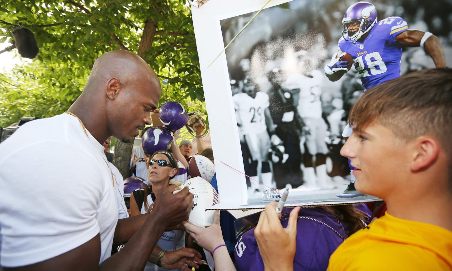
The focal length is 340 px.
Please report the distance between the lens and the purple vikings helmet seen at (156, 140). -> roughly 225 centimeters
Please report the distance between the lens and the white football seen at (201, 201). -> roughly 105 centimeters
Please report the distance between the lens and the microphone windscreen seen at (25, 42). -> roughly 207 centimeters
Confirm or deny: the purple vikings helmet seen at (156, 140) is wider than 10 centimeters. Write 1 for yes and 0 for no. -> 1
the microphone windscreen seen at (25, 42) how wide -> roughly 13 centimeters
